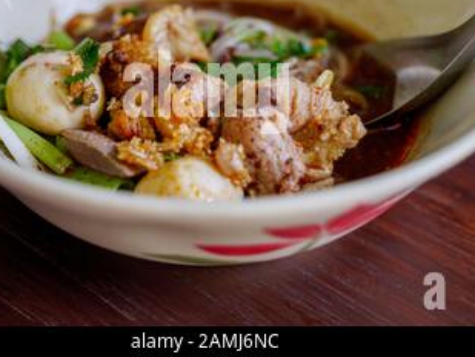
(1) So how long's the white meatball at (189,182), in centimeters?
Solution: 2.6 cm
